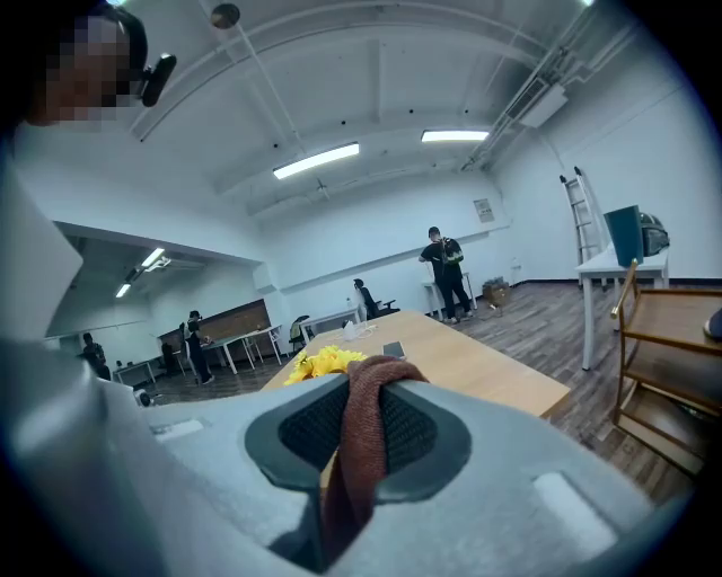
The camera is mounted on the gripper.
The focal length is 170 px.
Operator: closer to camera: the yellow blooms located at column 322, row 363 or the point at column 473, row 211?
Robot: The yellow blooms located at column 322, row 363.
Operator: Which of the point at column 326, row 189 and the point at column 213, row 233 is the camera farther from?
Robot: The point at column 326, row 189.
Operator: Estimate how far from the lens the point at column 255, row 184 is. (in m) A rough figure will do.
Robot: 2.4 meters.
